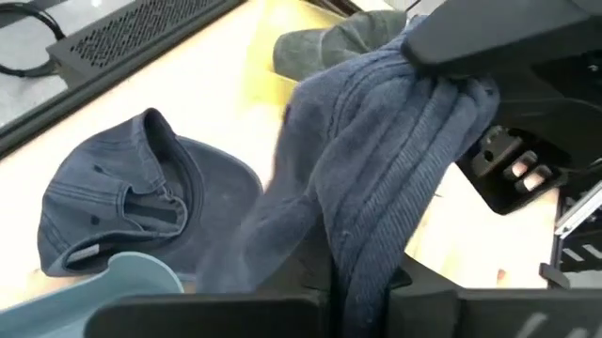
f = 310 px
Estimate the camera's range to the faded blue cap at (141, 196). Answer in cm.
The faded blue cap at (141, 196) appears at a camera distance of 34.9 cm.

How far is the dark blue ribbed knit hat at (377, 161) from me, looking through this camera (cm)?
The distance from the camera to the dark blue ribbed knit hat at (377, 161) is 7.8 cm.

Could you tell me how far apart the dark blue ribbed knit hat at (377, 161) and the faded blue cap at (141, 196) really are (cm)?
Going straight from the dark blue ribbed knit hat at (377, 161) to the faded blue cap at (141, 196) covers 34.2 cm.

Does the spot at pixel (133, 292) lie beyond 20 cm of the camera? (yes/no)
Yes

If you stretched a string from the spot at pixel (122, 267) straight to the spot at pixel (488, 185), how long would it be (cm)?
A straight line from the spot at pixel (122, 267) to the spot at pixel (488, 185) would be 27.5 cm long.

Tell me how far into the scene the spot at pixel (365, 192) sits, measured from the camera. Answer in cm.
Relative to the camera, the spot at pixel (365, 192) sits at a depth of 7.5 cm.

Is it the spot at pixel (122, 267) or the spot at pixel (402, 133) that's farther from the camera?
Comparing the spot at pixel (122, 267) with the spot at pixel (402, 133), the object at greater depth is the spot at pixel (122, 267).

